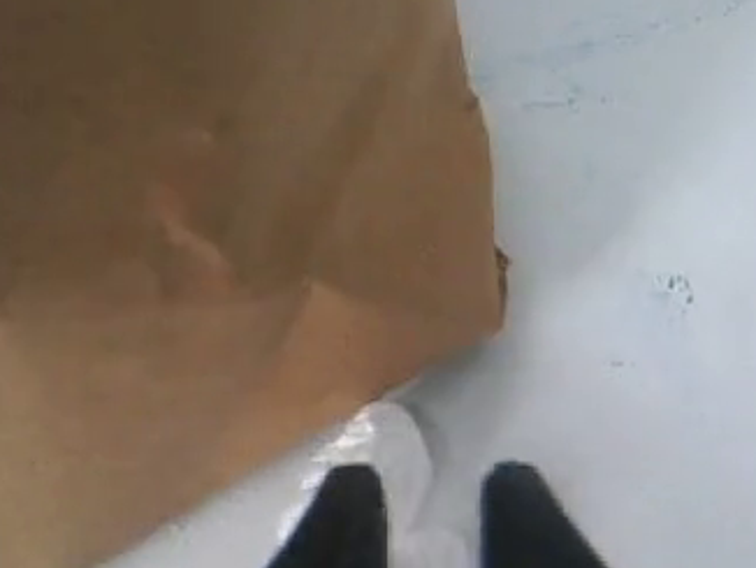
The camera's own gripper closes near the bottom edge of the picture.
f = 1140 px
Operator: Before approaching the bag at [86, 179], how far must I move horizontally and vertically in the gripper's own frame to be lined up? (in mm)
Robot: Move 35 mm left and 38 mm up.
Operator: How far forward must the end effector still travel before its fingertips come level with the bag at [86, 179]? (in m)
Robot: Roughly 0.009 m ahead of the tips.
